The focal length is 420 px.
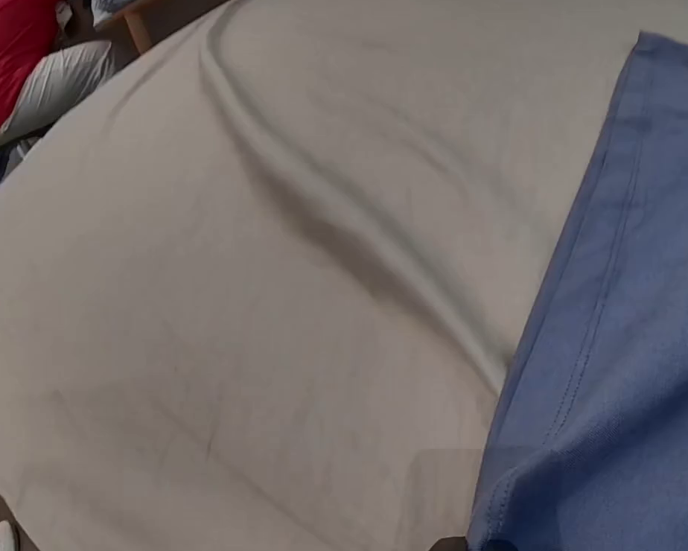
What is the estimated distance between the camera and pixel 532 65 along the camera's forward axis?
0.292m

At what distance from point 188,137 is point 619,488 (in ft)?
1.241

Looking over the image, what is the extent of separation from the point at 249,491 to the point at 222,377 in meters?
0.052

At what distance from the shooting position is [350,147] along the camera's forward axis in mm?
257

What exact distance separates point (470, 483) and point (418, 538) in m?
0.025

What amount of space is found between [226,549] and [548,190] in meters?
0.212

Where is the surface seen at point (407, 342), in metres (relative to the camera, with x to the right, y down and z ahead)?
(0.024, 0.025, 0.158)

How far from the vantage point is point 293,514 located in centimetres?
13.4

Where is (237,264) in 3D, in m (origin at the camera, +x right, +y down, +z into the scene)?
(-0.055, -0.007, 0.219)

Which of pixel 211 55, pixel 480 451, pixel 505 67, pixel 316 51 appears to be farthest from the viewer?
pixel 211 55

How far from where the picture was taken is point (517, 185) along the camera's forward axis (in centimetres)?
19.7

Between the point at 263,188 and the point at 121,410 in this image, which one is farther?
the point at 263,188

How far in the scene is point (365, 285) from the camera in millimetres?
182

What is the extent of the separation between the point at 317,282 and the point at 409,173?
8.0 cm

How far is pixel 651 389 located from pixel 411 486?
3.88 inches

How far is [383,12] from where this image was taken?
478 millimetres

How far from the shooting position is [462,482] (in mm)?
120

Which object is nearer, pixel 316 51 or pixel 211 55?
pixel 316 51

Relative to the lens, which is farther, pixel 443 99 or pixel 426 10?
pixel 426 10

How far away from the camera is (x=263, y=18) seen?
2.012ft

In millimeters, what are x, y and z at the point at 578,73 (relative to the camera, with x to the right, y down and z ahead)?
(164, -166, 273)

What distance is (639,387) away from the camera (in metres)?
0.125

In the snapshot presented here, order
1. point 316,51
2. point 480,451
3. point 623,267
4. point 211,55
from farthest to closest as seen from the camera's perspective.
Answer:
point 211,55 > point 316,51 > point 623,267 > point 480,451
